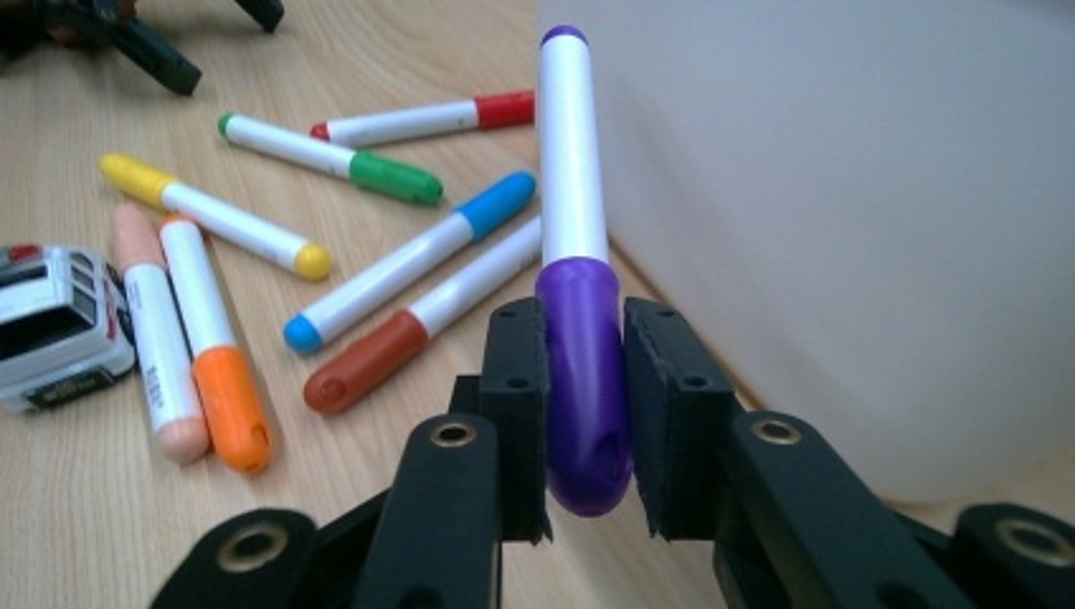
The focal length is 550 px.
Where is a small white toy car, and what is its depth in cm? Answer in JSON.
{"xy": [51, 326], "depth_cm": 17.8}
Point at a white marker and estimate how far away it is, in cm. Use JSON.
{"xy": [576, 239], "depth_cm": 12.7}
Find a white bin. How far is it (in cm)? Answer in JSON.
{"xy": [863, 216], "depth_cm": 13.2}
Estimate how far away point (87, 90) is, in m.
0.327
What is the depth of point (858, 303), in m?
0.143
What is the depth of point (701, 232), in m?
0.188
